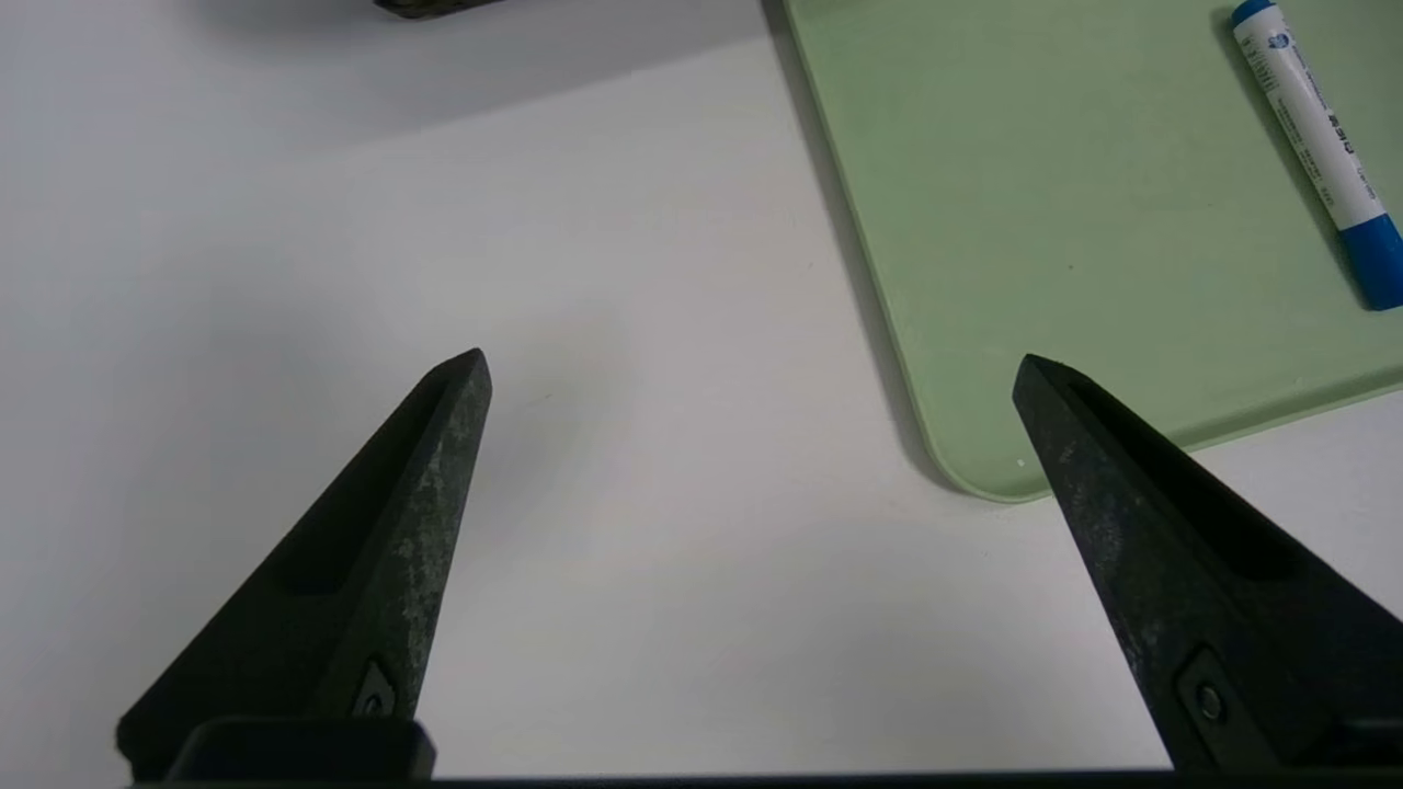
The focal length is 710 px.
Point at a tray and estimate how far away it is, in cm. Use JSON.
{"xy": [985, 218], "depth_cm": 30.6}
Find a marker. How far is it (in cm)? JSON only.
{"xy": [1315, 144], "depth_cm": 29.6}
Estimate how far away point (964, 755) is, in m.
0.28
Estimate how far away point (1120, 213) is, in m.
0.31
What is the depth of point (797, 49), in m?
0.32
